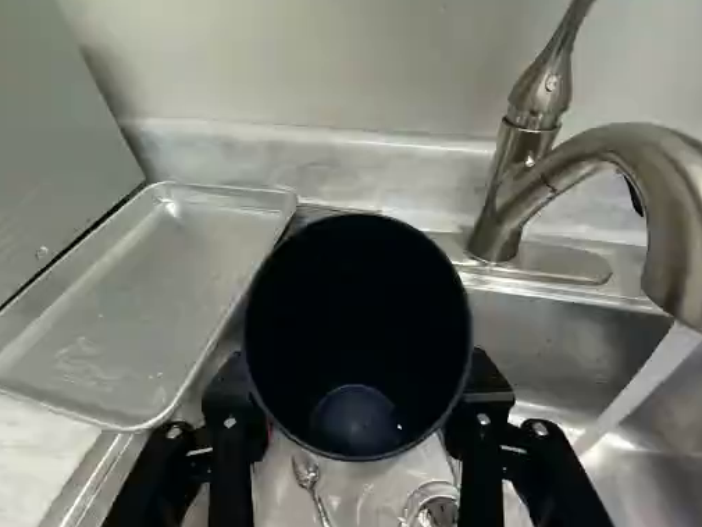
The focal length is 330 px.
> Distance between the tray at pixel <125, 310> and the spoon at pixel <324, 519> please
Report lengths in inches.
About 13.1 in
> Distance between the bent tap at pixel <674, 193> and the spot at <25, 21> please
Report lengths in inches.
About 20.6 in
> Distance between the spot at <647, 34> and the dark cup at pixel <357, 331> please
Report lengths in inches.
About 15.6 in
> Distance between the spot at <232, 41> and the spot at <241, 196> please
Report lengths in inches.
About 7.4 in
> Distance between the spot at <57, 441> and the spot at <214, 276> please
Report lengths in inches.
About 7.9 in
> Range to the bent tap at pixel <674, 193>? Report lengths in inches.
About 5.5 in
